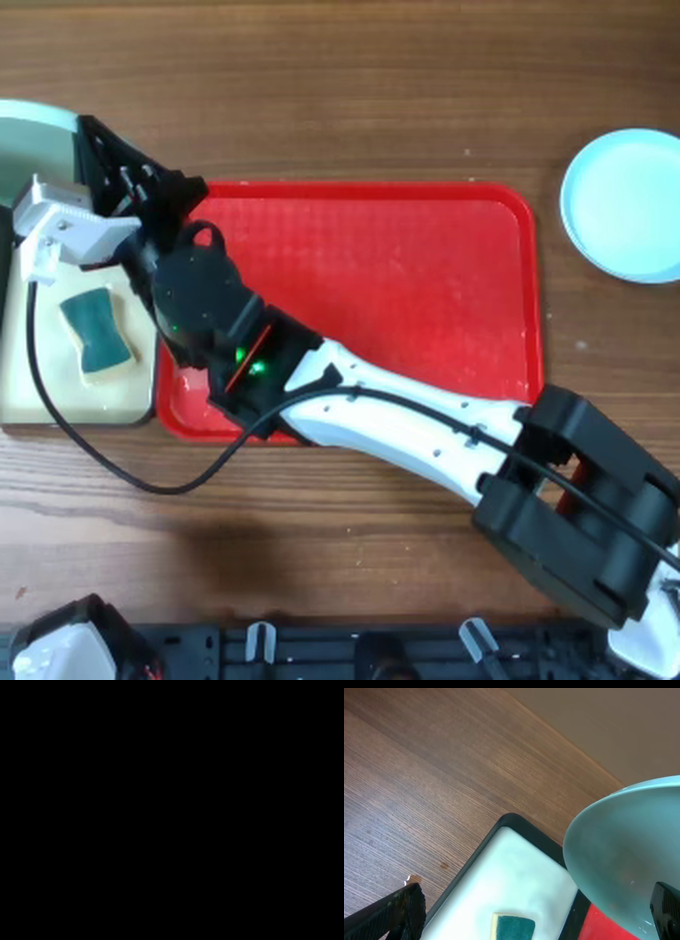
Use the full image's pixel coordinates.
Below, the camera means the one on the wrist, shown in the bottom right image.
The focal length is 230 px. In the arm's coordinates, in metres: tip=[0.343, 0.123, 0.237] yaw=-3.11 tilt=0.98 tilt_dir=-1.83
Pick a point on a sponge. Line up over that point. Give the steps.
Sponge: pixel (513, 927)
Going straight down, the gripper lands at: (462, 916)
Error right in the image ≈ 0.062 m
Error up in the image ≈ -0.012 m
Image right, in the arm's axes = (cos(yaw), sin(yaw)) = (cos(-3.11), sin(-3.11)) = (-1.000, -0.032)
Image up, in the arm's axes = (-sin(yaw), cos(yaw)) = (0.032, -1.000)
Move = error right × image right + error up × image up = 0.062 × (-1.000, -0.032) + (-0.012) × (0.032, -1.000) = (-0.062, 0.010) m
New position = tip + move = (0.343, 0.123) + (-0.062, 0.010) = (0.281, 0.133) m
Length of the move = √((-0.062)² + 0.010²) = 0.063 m
Lined up before moving (within 0.02 m)? 0.063 ≥ 0.02, so no
